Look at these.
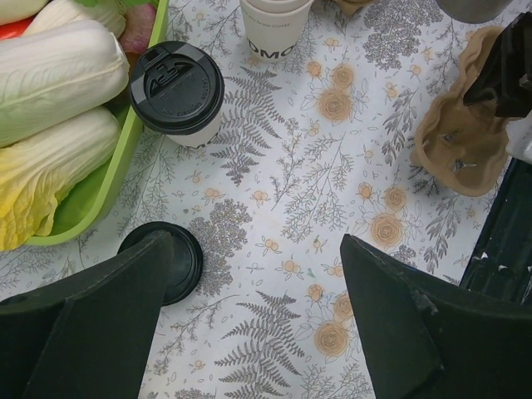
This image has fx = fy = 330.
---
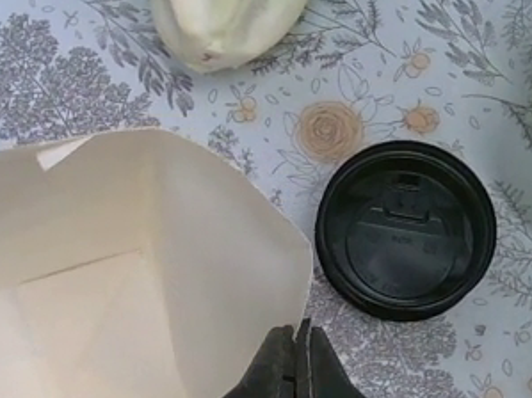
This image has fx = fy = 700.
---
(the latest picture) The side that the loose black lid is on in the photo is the right.
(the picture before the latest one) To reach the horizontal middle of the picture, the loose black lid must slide right.
